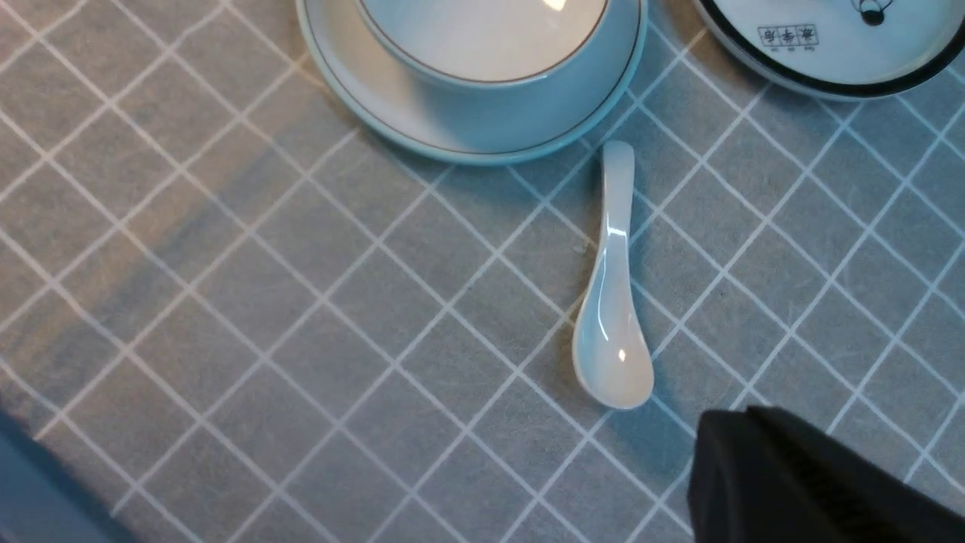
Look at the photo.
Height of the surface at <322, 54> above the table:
1.7 cm.
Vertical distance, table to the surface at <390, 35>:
4.6 cm.
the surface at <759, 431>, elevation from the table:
23.9 cm.
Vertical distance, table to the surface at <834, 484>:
25.6 cm.
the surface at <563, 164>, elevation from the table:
0.0 cm.
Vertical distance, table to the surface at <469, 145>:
1.6 cm.
